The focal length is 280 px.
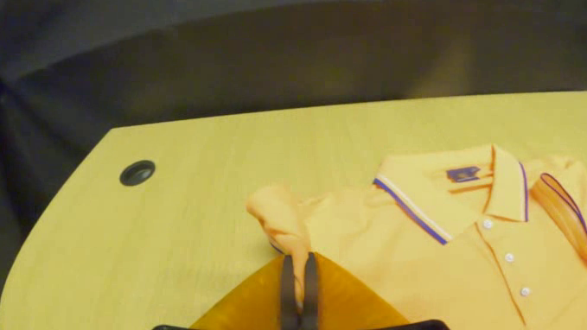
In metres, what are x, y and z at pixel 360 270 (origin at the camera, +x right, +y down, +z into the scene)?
(0.052, 0.096, 0.199)

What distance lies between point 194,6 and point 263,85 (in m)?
0.179

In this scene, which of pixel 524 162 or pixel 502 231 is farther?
pixel 524 162

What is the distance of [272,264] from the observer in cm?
13.4

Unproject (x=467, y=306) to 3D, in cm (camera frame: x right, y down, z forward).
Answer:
(12.7, 12.5, 15.1)

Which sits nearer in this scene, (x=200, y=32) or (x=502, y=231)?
(x=502, y=231)

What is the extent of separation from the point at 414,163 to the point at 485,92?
294 mm

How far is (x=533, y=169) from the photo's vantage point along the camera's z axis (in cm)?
23.0

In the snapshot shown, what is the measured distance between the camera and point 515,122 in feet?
1.075

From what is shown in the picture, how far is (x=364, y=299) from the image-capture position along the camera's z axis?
0.101 metres

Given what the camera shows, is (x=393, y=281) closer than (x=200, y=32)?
Yes

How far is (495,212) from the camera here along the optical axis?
8.17 inches

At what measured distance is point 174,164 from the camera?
0.333 meters

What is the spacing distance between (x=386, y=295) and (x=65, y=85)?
0.657 meters

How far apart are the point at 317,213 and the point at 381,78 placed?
0.280 meters

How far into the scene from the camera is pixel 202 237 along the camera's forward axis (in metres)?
0.240

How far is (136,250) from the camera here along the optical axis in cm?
22.7

